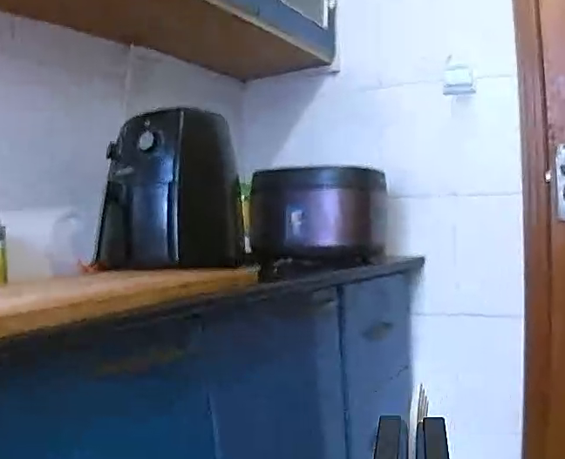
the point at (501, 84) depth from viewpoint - 120.3 centimetres
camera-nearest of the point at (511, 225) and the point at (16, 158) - the point at (16, 158)
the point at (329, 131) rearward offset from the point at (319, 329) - 53.5 centimetres
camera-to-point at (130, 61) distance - 121.0 centimetres
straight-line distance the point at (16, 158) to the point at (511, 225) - 110.0 centimetres
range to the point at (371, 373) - 110.0 centimetres
